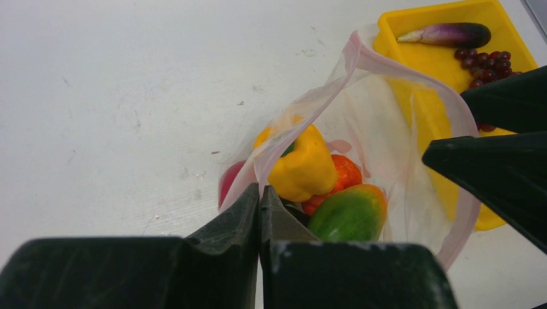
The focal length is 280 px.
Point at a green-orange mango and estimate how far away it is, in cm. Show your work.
Pixel: (348, 218)
Edges: (314, 212), (386, 212)
Size in pixels = 386 - 314 = 72 px
True size ~ 6.4 cm
Depth = focal length * true size / size in pixels = 280 * 6.4 / 72 = 24.9 cm
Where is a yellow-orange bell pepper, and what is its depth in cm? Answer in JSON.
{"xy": [302, 177], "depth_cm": 24.4}
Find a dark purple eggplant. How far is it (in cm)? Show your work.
Pixel: (457, 35)
Edges: (401, 35), (491, 35)
Size in pixels = 491 - 401 = 90 px
True size ~ 16.5 cm
Depth = focal length * true size / size in pixels = 280 * 16.5 / 90 = 51.3 cm
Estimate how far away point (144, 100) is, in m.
0.435
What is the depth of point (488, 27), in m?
0.519
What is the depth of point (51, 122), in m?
0.407
